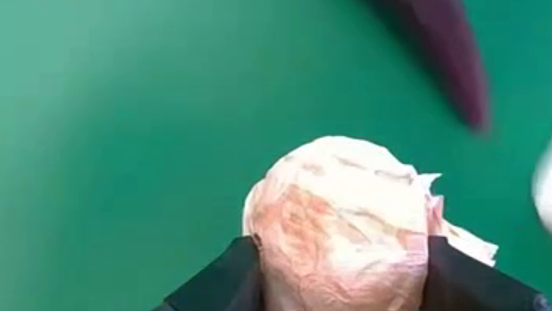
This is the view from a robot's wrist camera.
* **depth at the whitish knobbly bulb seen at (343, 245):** 9.5 cm.
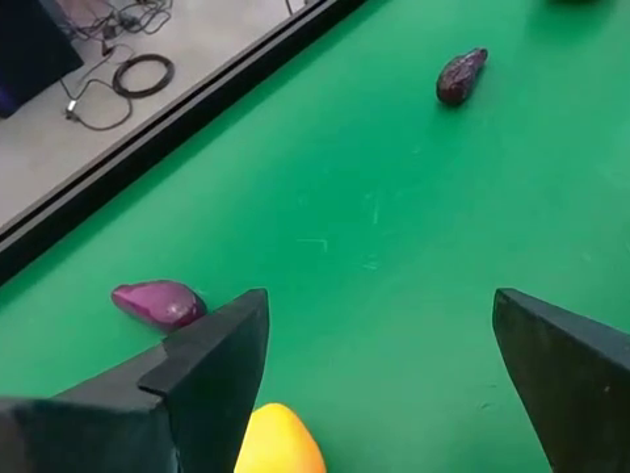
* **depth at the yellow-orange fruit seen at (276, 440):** 15.1 cm.
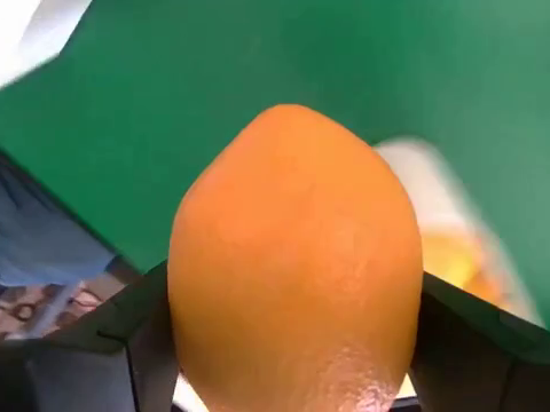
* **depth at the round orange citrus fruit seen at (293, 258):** 6.9 cm.
